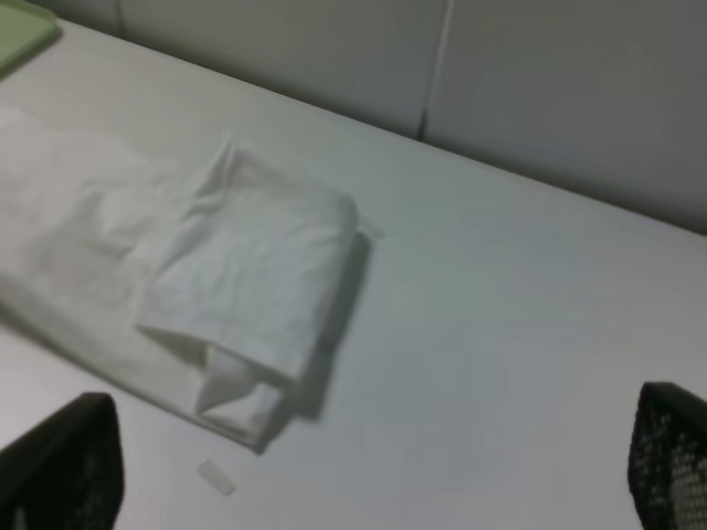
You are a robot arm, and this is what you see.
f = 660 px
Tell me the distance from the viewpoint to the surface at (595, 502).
Roughly 17.7in.

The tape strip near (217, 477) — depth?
Roughly 16.5in.

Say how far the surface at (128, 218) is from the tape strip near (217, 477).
Roughly 9.9in.

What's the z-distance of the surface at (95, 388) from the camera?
Roughly 18.5in.

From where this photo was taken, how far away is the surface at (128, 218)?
Roughly 22.4in.

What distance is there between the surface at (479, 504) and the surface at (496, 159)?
Roughly 16.0in.

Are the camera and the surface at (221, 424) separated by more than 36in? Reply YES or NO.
NO.

